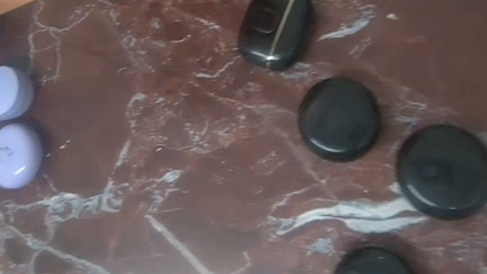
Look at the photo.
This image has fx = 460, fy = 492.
### What's the grasp width for the black cases? Answer in a sentence.
Measured across, the black cases comes to 49 mm.

### Let me know the depth of the black cases. Answer in a sentence.
Judging by eye, the black cases are 274 mm from the camera.

